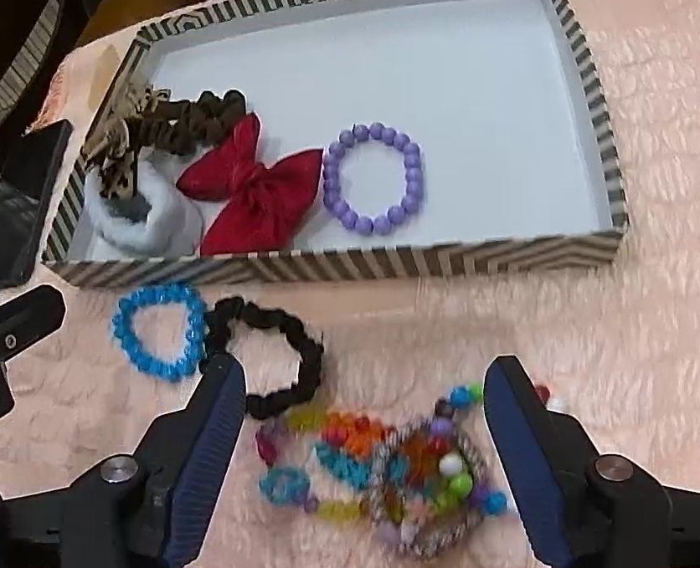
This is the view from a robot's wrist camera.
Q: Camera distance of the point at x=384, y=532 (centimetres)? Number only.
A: 19.3
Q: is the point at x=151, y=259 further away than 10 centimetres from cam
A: Yes
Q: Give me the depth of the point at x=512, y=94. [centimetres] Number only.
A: 28.4
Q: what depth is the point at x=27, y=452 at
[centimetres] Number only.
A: 26.8
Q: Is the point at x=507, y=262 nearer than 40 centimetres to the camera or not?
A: Yes
